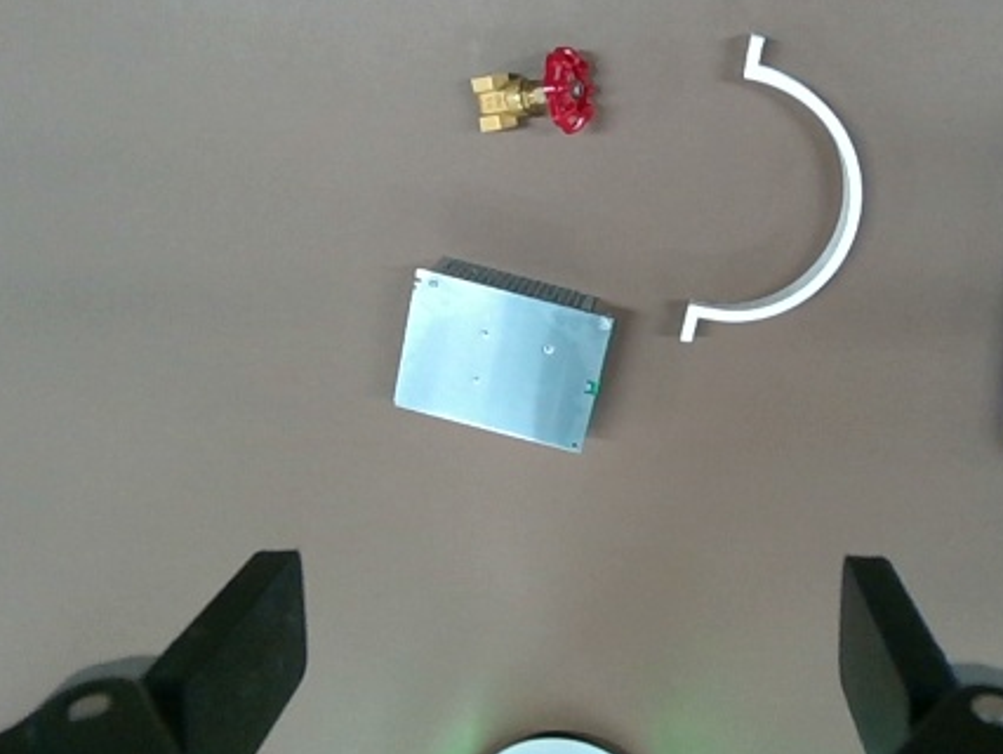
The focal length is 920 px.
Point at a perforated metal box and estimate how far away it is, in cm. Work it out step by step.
Location: (505, 349)
Opposite edges: (408, 328), (602, 378)
Apparent span = sqrt((602 - 408)**2 + (378 - 328)**2) = 200 px
Actual span ~ 13.0 cm
Distance = focal length * actual span / apparent span = 920 * 13.0 / 200 = 59.8 cm
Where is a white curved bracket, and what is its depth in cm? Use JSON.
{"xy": [749, 309], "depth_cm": 58.6}
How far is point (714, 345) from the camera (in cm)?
61.6
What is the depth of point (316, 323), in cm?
63.6
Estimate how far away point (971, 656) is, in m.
0.661
